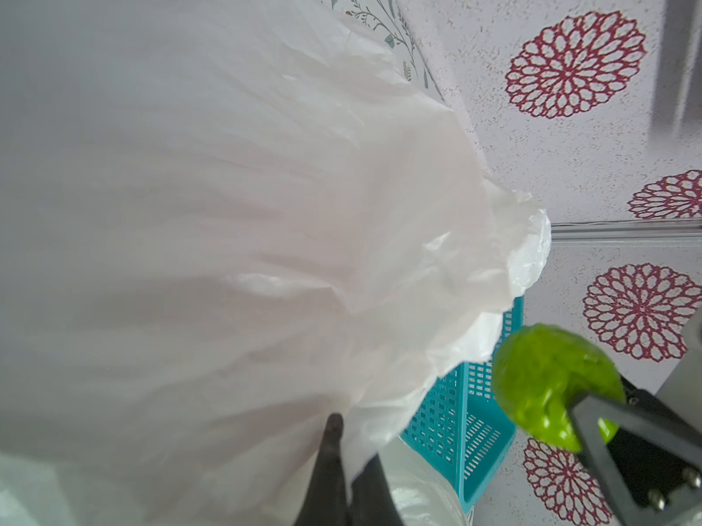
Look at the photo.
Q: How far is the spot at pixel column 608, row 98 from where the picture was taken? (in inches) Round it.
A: The camera is 18in from the spot at pixel column 608, row 98.
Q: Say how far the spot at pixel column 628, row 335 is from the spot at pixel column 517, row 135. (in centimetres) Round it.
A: It's about 50cm.
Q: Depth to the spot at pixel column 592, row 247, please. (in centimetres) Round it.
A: Estimated at 76cm.
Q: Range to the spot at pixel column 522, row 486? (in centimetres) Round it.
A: Roughly 68cm.
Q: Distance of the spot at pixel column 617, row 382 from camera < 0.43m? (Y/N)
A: Y
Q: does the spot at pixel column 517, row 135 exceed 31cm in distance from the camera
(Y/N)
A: Y
